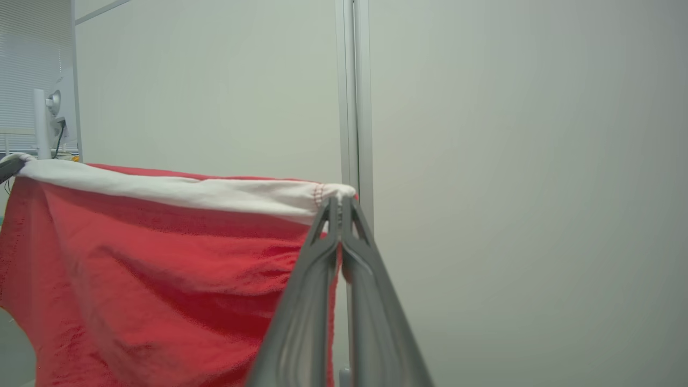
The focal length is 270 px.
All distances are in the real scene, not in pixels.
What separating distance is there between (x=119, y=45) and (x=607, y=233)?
4.359 ft

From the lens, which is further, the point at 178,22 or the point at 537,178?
the point at 178,22

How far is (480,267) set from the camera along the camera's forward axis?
523 millimetres

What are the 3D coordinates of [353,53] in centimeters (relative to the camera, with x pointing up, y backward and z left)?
(30.5, -57.9, -2.8)

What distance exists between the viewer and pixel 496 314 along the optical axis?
0.515 m

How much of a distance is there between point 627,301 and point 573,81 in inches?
15.70

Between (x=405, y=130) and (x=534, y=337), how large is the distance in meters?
0.480

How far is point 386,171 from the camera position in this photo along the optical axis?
1.891ft

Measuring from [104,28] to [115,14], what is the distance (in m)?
0.063

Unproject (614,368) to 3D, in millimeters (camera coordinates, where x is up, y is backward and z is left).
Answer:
(-323, -440, -497)

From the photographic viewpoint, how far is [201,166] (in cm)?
73.1

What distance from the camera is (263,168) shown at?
671mm

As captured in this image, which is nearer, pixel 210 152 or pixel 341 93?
pixel 341 93

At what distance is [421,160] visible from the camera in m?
0.549

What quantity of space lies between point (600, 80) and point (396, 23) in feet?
1.256

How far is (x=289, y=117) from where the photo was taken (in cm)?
63.9

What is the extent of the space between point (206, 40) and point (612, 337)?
110.8cm

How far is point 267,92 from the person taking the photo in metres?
0.651

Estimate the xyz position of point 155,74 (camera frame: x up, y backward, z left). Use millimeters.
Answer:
(342, -757, 544)

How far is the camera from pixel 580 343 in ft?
1.517
